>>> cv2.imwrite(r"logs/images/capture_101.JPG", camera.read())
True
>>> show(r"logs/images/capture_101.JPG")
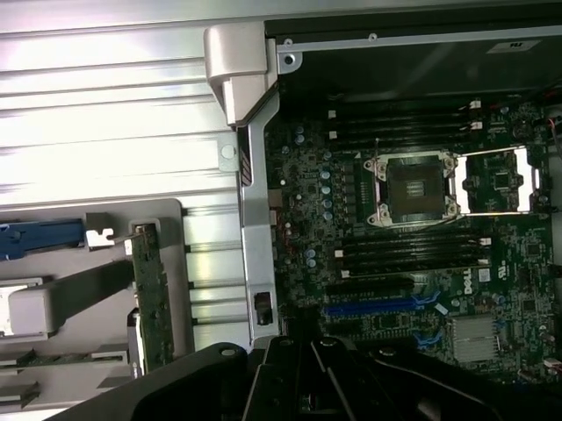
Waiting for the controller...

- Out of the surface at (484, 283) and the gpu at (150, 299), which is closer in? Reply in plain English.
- Comparing the surface at (484, 283) and the gpu at (150, 299), the smaller distance from the camera belongs to the gpu at (150, 299).
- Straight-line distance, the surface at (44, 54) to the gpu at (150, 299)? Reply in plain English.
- The real-world distance between the surface at (44, 54) and the gpu at (150, 299) is approximately 287 millimetres.
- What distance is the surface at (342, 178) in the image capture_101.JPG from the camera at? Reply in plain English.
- The distance from the camera to the surface at (342, 178) in the image capture_101.JPG comes out to 350 millimetres.
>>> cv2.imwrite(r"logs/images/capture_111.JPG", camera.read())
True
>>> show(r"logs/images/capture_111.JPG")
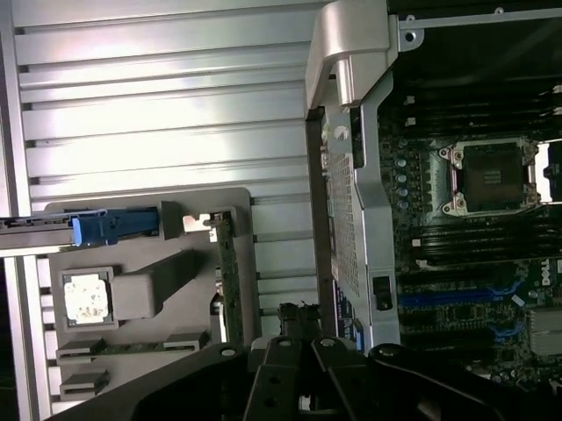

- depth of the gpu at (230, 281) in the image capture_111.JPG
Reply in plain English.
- The gpu at (230, 281) in the image capture_111.JPG lies at roughly 308 millimetres from the camera.
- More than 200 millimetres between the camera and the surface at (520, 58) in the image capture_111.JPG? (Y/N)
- Y
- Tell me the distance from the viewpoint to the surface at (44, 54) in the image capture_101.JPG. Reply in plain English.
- The range from the camera to the surface at (44, 54) in the image capture_101.JPG is 364 millimetres.
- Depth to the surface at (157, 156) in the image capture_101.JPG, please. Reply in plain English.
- The z-distance from the camera to the surface at (157, 156) in the image capture_101.JPG is 370 millimetres.
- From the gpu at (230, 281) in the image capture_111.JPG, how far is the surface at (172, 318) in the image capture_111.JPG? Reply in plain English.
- The segment joining the gpu at (230, 281) in the image capture_111.JPG and the surface at (172, 318) in the image capture_111.JPG has a length of 107 millimetres.
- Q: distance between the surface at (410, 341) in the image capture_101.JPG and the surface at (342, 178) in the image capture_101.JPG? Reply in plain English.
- The actual distance between the surface at (410, 341) in the image capture_101.JPG and the surface at (342, 178) in the image capture_101.JPG is close to 183 millimetres.
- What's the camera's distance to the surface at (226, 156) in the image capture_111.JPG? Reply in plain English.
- The scene depth at the surface at (226, 156) in the image capture_111.JPG is 367 millimetres.
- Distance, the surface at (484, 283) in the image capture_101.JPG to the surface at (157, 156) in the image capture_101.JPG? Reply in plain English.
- The vector from the surface at (484, 283) in the image capture_101.JPG to the surface at (157, 156) in the image capture_101.JPG has a length of 370 millimetres.
